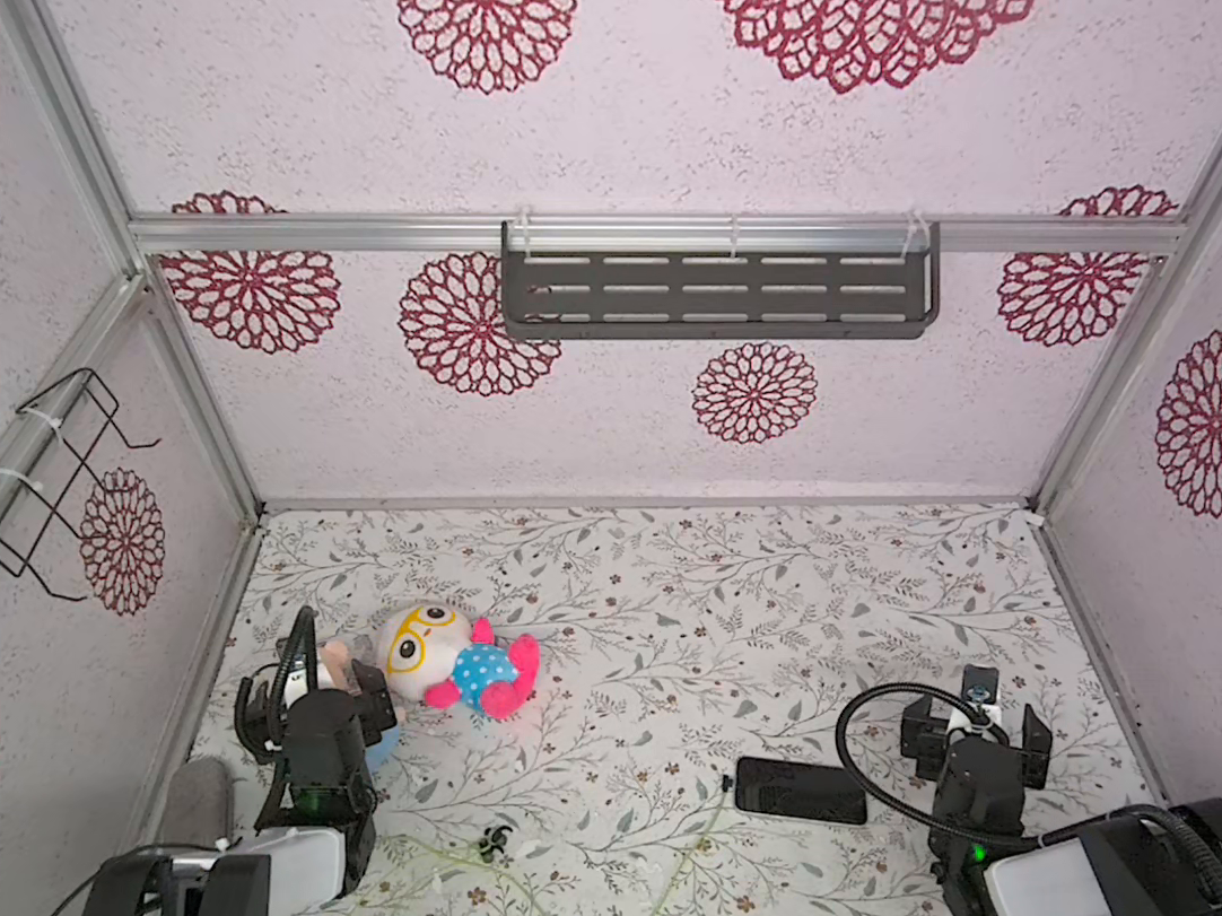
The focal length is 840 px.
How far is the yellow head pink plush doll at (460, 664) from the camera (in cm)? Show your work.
True size: about 18.6 cm
Edge pixels: (384, 641), (536, 686)
Size in the image = sqrt((536 - 384)^2 + (686 - 641)^2) = 159 px
Distance = focal length * true size / size in the image = 840 * 18.6 / 159 = 98.3 cm
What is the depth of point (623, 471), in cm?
125.3
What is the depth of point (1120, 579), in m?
1.108
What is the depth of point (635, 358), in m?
1.103
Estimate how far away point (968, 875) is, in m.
0.714
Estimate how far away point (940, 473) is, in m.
1.255
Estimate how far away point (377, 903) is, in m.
0.872
